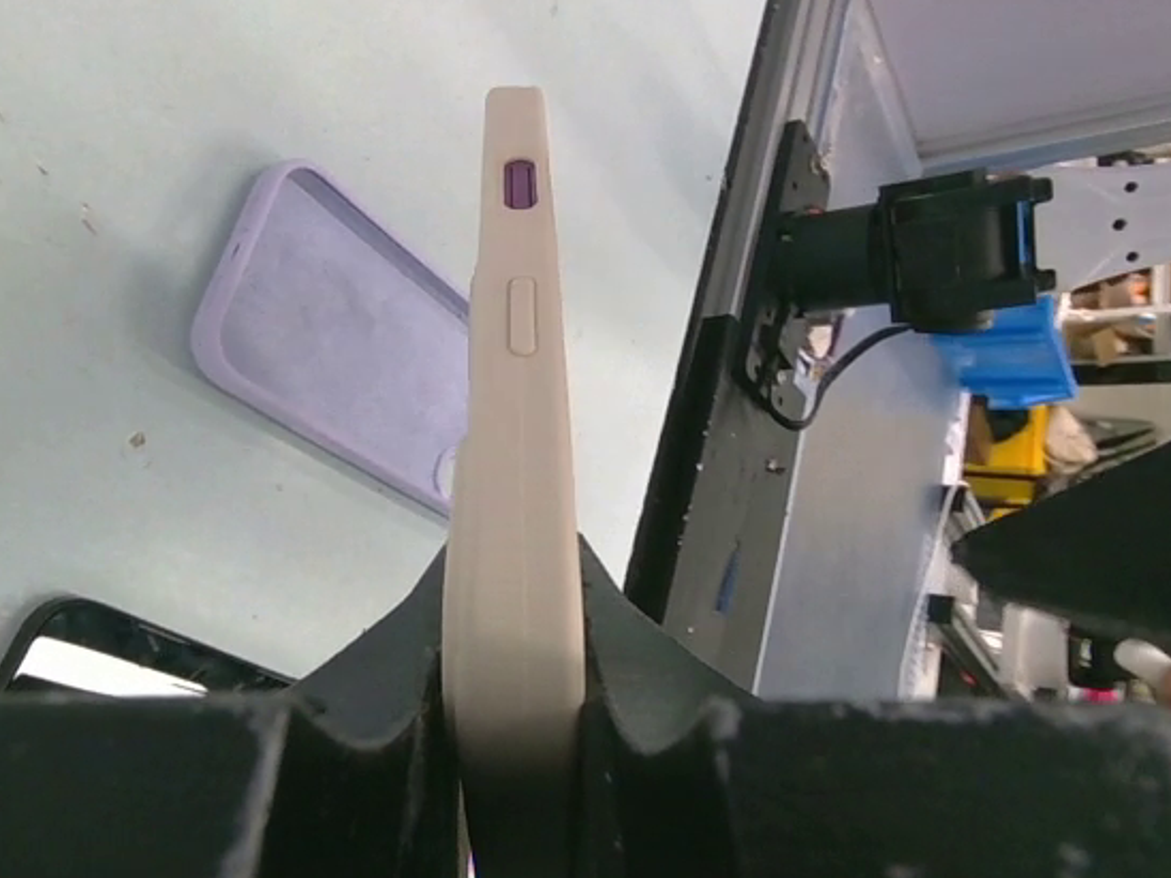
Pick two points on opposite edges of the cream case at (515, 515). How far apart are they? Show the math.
Actual span ≈ 1.3 cm
Edge pixels: (451, 515), (575, 515)
Span in pixels = 575 - 451 = 124 px
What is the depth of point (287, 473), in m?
0.26
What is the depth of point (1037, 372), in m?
0.85
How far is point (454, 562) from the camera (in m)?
0.09
